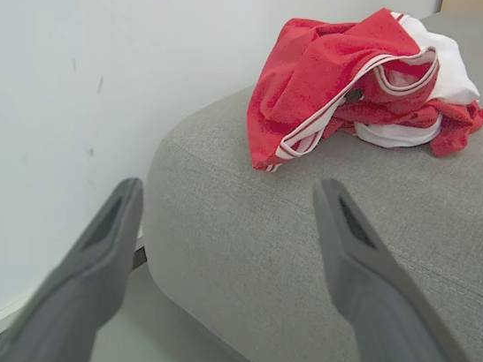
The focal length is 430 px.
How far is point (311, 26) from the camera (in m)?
0.460
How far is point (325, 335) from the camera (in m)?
0.402
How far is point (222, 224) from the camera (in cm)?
46.0
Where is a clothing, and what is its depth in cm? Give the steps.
Location: (367, 78)
Edges: (252, 96), (468, 78)
Span in the image = sqrt((468 - 252)**2 + (96 - 78)**2) = 217 px
Physical span ~ 21.4 cm
Depth = focal length * physical span / span in the image = 430 * 21.4 / 217 = 42.4 cm
